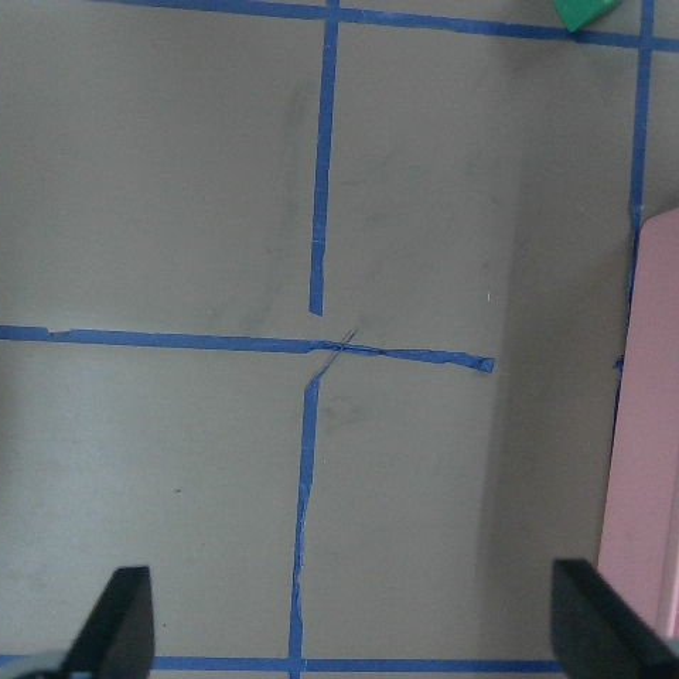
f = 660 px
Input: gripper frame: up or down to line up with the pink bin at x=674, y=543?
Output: down
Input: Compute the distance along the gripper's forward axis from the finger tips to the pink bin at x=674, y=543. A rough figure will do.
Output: 244 millimetres
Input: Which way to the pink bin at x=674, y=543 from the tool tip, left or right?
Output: right
